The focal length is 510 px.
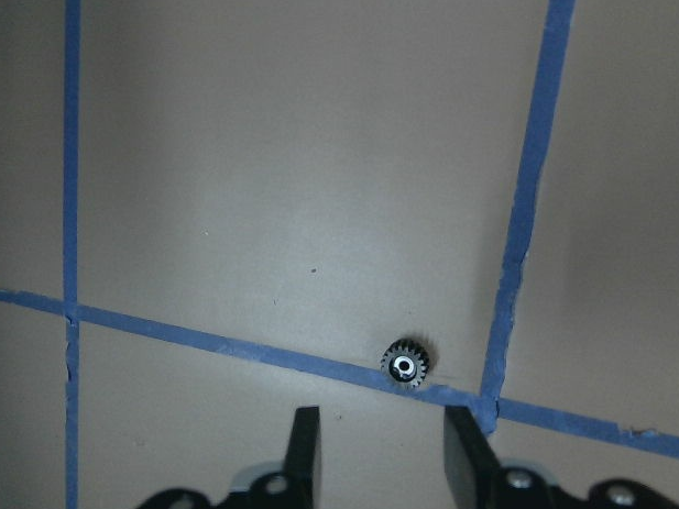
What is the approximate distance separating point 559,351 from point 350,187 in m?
0.119

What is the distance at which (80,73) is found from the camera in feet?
0.916

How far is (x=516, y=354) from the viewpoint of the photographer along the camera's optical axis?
0.230 metres

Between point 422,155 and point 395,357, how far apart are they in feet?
0.309

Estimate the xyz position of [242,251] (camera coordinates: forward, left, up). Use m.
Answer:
(0.265, 0.050, 0.002)

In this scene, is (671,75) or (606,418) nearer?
(671,75)

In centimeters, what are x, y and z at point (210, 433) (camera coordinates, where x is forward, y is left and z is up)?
(28.9, 7.2, -10.1)

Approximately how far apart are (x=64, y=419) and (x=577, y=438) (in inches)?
11.63

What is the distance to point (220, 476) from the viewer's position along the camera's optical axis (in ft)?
0.956

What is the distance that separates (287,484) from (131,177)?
0.708ft

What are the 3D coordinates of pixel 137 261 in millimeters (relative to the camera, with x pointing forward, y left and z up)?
(287, 113, -4)

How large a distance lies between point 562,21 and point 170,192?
20.2cm

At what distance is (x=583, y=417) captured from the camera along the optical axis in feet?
0.739

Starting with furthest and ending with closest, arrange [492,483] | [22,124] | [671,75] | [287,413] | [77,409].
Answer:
[77,409] > [22,124] > [287,413] > [671,75] > [492,483]

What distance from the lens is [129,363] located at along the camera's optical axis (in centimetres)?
29.9

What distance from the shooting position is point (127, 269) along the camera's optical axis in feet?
0.951

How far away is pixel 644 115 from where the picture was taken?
0.201 meters

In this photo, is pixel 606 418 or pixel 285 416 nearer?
pixel 606 418

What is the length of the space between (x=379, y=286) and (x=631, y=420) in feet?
0.406

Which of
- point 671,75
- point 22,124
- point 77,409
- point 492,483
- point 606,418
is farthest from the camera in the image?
point 77,409

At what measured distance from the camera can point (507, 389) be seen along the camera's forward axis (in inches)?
9.21

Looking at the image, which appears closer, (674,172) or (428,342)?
(674,172)

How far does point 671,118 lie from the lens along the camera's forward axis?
0.650 feet
